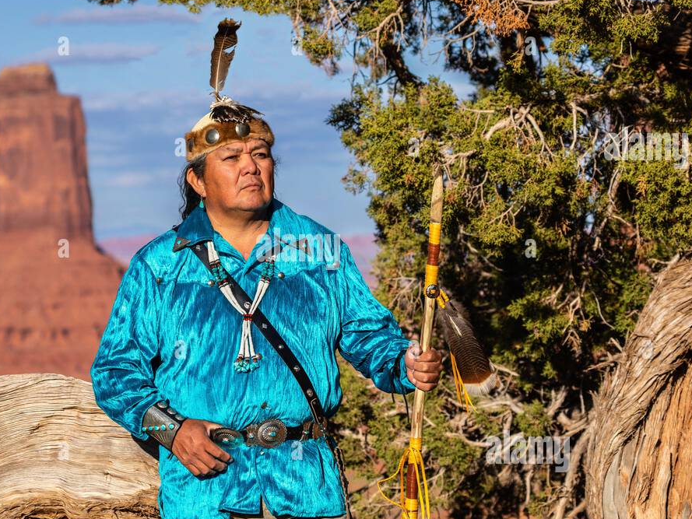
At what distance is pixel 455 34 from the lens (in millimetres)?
9469

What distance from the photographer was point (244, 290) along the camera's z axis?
339cm

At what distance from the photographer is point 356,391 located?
9.28 metres

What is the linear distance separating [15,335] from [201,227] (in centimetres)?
6477

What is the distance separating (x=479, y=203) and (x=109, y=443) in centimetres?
438

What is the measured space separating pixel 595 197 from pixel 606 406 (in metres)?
1.73

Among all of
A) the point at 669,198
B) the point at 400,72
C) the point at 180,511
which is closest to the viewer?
the point at 180,511

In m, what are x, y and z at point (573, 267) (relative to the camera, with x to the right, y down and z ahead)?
(1.88, 0.07, 8.69)

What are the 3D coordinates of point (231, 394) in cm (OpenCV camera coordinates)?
(-36, 43, 328)

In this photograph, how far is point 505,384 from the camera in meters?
9.49

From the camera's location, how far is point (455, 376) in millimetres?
3584

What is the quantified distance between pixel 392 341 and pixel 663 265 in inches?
234

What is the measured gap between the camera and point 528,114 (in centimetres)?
800

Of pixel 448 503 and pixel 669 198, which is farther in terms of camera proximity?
pixel 448 503

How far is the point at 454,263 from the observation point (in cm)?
946

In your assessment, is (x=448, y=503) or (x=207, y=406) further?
(x=448, y=503)

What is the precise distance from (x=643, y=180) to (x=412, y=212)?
77.7 inches

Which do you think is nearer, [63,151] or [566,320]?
[566,320]

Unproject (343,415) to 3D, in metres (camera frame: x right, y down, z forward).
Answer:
(-0.02, 1.39, 9.27)

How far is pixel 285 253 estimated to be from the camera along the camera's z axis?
348cm

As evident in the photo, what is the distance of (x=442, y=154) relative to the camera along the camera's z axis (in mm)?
7865

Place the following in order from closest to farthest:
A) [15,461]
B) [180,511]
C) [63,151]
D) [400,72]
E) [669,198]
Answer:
1. [180,511]
2. [15,461]
3. [669,198]
4. [400,72]
5. [63,151]

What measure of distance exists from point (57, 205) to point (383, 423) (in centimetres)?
7102
